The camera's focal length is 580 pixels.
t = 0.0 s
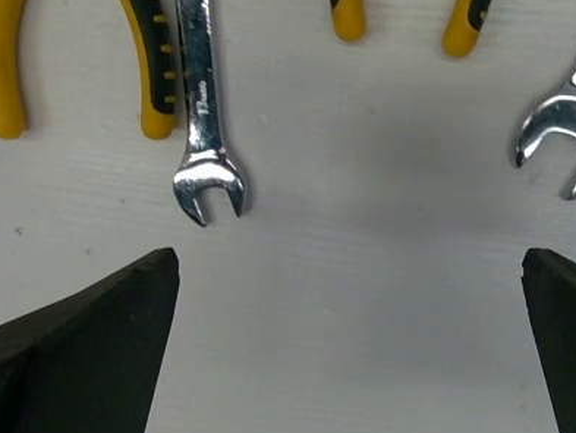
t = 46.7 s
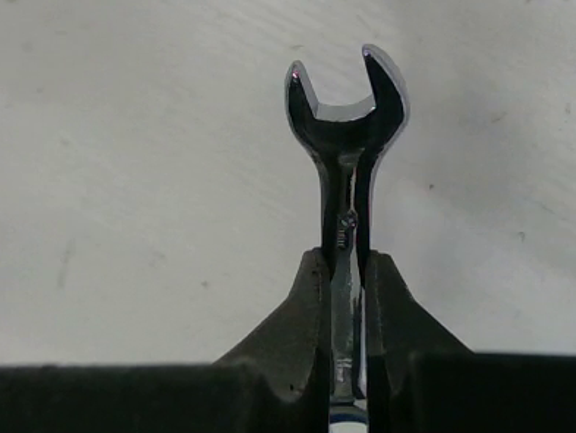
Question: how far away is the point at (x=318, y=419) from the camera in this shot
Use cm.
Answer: The point at (x=318, y=419) sits about 7.2 centimeters away.

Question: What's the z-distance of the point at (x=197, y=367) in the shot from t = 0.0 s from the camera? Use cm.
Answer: Estimated at 25.7 centimeters.

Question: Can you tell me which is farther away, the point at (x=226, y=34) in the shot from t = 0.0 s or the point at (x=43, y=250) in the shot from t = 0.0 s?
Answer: It's the point at (x=43, y=250) in the shot from t = 0.0 s.

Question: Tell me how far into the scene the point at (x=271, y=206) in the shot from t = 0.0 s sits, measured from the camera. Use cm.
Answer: Maybe 22.8 centimeters.

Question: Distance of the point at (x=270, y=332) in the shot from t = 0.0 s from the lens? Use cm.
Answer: 24.5 centimeters.

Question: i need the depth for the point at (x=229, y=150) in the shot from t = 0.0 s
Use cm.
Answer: It's roughly 22.5 centimeters from the lens.

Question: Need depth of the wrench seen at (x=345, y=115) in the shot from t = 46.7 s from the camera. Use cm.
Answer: Its depth is about 11.6 centimeters.

